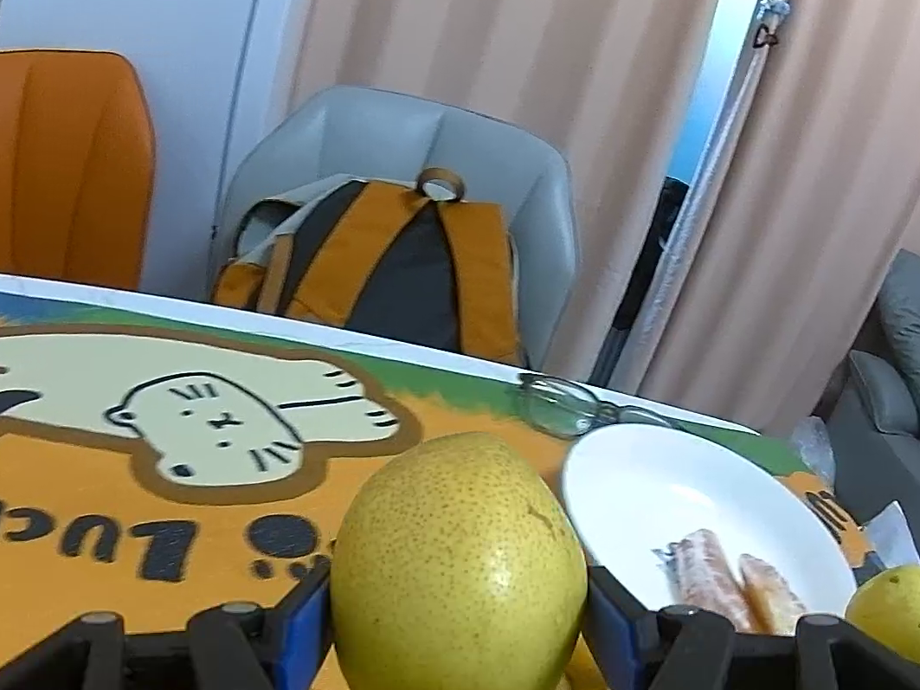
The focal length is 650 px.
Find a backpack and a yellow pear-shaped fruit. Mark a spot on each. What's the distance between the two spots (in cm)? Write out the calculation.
Backpack: at (393, 261), depth ≈ 72.3 cm
Yellow pear-shaped fruit: at (460, 573), depth ≈ 11.6 cm
Offset in the image plane ≈ 23.1 cm
Depth offset = 72.3 - 11.6 = 60.7 cm
Straight-line distance = sqrt(offset in the image plane^2 + depth offset^2) = sqrt(23.1^2 + 60.7^2) = 64.9 cm
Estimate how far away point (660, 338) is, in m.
1.745
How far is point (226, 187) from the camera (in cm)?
97.5
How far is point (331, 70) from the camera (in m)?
1.299
